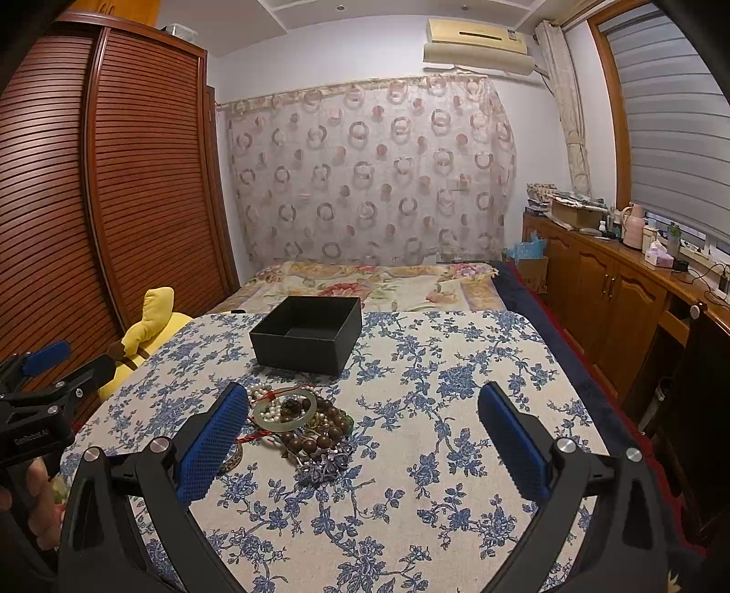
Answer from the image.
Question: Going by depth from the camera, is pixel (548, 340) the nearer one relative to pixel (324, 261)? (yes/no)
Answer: Yes

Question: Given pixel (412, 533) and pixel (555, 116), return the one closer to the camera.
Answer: Pixel (412, 533)

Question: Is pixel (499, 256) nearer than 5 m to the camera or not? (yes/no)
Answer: Yes

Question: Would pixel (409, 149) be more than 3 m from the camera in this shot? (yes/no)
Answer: No

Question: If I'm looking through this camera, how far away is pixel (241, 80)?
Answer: About 1.65 m

